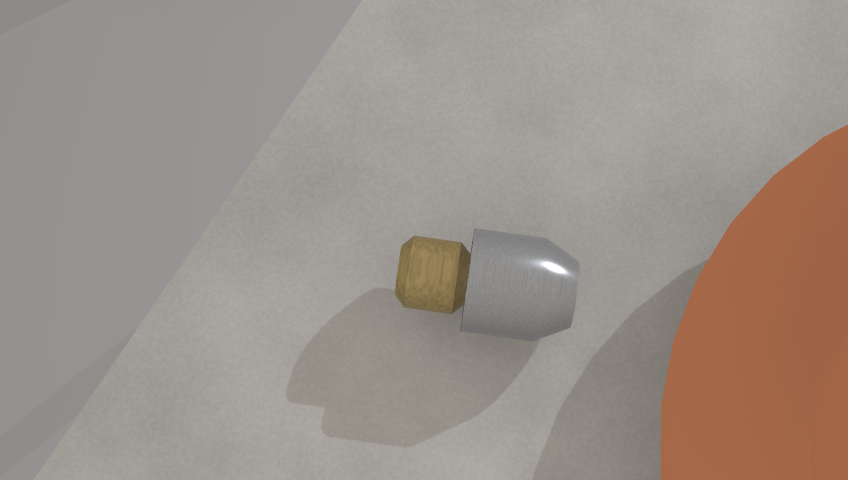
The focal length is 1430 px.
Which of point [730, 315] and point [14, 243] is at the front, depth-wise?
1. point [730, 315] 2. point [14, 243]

1.

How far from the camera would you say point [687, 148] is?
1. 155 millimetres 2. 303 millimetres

2.

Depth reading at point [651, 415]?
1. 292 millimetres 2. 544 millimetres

1.

